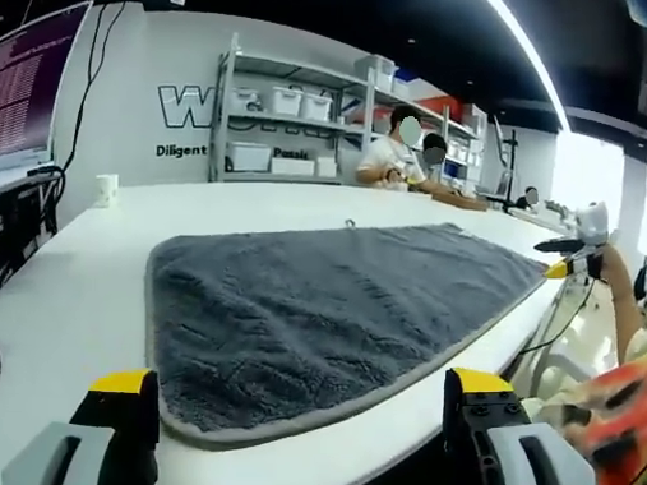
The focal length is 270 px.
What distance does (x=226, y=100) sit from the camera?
1.884m

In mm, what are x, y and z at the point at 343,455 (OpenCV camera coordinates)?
(13, 104, 104)

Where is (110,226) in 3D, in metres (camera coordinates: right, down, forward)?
(-0.390, -0.035, 0.386)

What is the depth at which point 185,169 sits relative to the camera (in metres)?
2.412

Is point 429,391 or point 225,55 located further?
point 225,55

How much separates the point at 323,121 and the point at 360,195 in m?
1.644

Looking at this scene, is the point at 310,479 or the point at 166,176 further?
the point at 166,176

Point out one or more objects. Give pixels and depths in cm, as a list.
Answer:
- white table [74, 320]: 14.7 cm
- white cup [107, 189]: 51.6 cm
- grey towel [319, 313]: 22.0 cm

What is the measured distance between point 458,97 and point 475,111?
1.398 ft

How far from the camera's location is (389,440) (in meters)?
0.113

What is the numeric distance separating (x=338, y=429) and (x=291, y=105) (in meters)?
2.477

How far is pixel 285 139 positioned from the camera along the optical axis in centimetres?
291.4

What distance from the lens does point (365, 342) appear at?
19.0 cm

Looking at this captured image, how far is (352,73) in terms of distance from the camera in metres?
3.100

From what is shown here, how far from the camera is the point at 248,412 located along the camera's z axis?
4.57 inches

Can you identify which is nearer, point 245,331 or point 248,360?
point 248,360

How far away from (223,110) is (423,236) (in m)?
1.997

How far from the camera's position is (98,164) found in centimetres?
182.5
